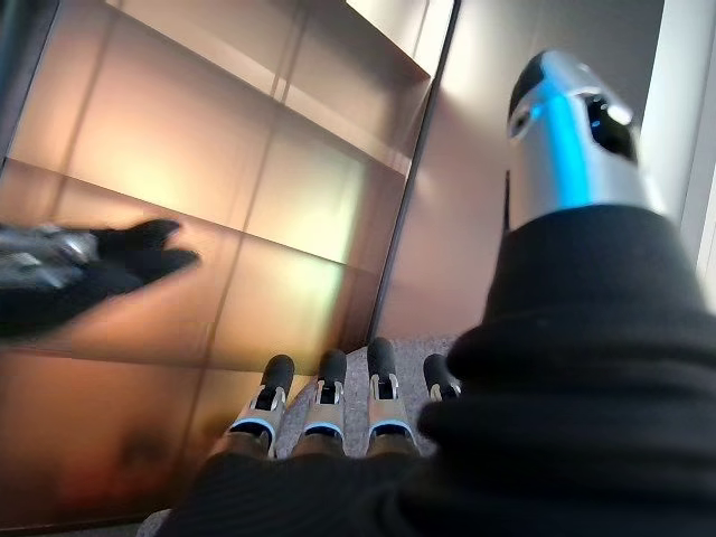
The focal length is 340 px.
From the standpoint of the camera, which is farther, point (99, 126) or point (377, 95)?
point (377, 95)

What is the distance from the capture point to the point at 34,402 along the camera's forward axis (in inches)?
32.32

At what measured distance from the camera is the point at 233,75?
3.316 ft

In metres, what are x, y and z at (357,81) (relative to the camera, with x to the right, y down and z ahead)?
(0.006, -0.686, 1.239)

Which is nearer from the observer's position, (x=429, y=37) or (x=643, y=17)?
(x=643, y=17)

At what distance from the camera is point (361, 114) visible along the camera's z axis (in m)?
1.265

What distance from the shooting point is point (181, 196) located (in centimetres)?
97.0

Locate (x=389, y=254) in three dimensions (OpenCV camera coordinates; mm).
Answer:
(141, -72, 1416)

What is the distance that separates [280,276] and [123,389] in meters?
0.533

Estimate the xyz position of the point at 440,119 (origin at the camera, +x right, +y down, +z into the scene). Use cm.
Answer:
(33.4, -60.5, 136.5)

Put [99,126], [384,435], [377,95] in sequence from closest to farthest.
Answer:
[384,435], [99,126], [377,95]

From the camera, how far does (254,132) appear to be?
1.062m

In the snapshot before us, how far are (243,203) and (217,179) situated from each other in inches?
3.83

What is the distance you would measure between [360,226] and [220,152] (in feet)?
1.789

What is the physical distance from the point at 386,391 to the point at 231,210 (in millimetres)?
1026

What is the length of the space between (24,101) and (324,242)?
842 millimetres

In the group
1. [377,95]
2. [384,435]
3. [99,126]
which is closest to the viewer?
[384,435]

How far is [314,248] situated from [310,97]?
0.504m

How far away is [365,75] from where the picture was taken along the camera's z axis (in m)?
1.253

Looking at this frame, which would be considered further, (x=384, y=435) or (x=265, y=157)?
(x=265, y=157)

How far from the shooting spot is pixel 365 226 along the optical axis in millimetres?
1332

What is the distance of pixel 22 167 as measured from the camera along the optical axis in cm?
77.6

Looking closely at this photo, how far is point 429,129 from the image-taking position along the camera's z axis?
4.591ft
